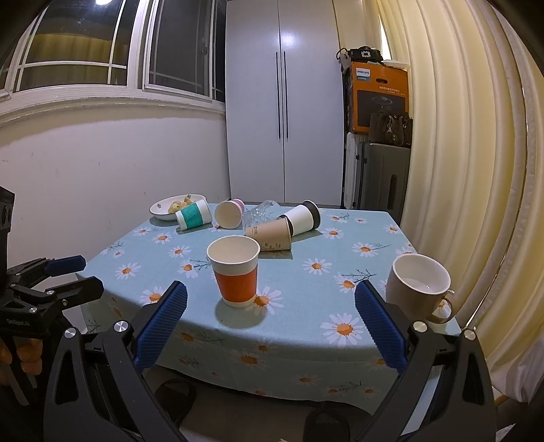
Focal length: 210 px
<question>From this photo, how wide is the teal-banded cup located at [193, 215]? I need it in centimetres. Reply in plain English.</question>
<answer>The width of the teal-banded cup located at [193, 215] is 6.5 centimetres.</answer>
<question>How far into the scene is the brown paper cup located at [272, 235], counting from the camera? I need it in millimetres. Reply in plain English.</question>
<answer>Measured from the camera, the brown paper cup located at [272, 235] is 415 millimetres away.</answer>
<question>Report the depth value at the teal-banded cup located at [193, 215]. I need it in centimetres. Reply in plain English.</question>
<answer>The estimated depth of the teal-banded cup located at [193, 215] from the camera is 53.9 centimetres.</answer>
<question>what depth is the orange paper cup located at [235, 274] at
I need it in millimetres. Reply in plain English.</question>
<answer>The distance from the camera to the orange paper cup located at [235, 274] is 263 millimetres.</answer>
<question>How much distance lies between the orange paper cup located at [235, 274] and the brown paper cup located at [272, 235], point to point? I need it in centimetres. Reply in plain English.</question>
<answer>Taking depth into account, the orange paper cup located at [235, 274] and the brown paper cup located at [272, 235] are 16.6 centimetres apart.</answer>
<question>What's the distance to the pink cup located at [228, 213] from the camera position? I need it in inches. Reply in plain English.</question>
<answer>The depth of the pink cup located at [228, 213] is 21.4 inches.</answer>
